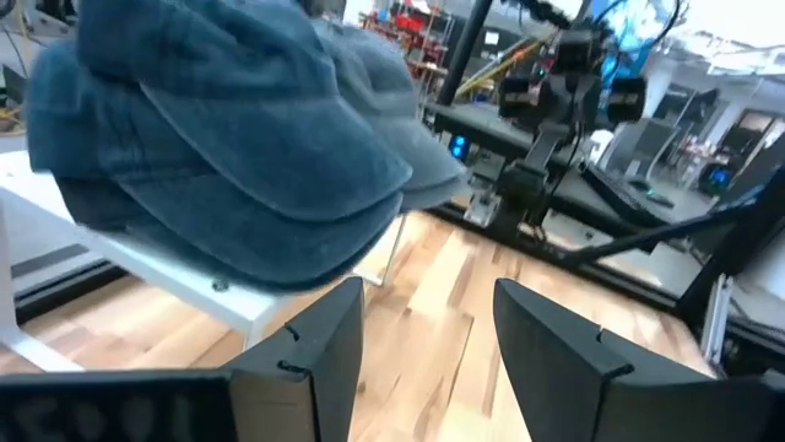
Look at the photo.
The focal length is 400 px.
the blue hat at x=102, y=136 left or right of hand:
left
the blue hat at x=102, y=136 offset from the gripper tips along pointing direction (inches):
4.8
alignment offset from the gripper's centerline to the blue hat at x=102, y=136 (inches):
6.7 to the left, 1.1 up
